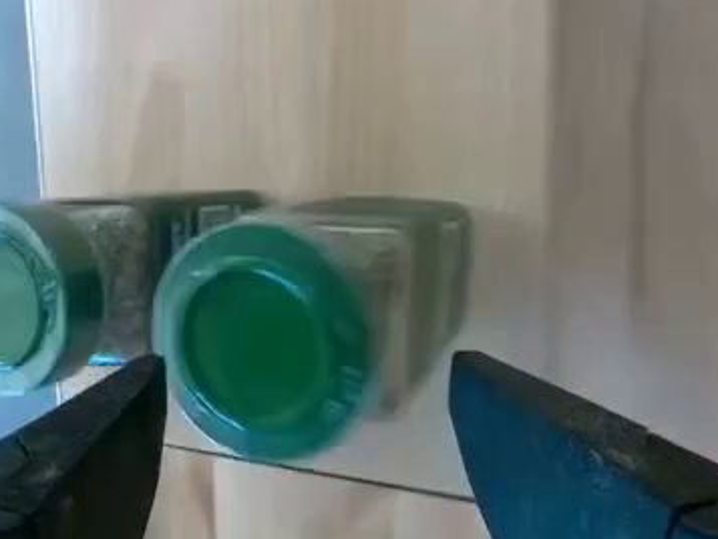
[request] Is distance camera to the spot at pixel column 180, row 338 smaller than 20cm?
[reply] yes
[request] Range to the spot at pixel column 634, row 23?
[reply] about 22.6cm
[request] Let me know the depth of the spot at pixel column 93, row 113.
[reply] about 24.2cm
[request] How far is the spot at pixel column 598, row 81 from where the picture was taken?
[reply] about 23.1cm
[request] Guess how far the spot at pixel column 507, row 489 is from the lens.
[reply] about 9.0cm
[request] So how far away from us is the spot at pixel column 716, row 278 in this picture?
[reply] about 23.0cm
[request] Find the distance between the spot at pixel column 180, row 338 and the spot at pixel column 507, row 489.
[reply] about 6.0cm
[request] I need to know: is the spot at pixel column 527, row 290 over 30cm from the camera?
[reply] no
